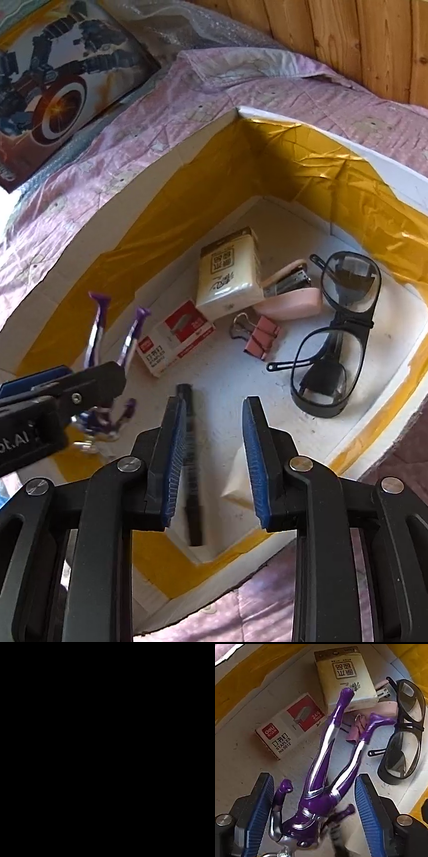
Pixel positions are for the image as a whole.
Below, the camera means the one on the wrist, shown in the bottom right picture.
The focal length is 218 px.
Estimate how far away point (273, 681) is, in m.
0.237
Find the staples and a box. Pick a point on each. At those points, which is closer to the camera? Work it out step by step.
Staples: pixel (291, 727), depth ~ 21.4 cm
Box: pixel (243, 649), depth ~ 11.8 cm
Comparison: 11.8 < 21.4
Closer to the camera: box
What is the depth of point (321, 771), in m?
0.112
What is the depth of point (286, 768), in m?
0.218
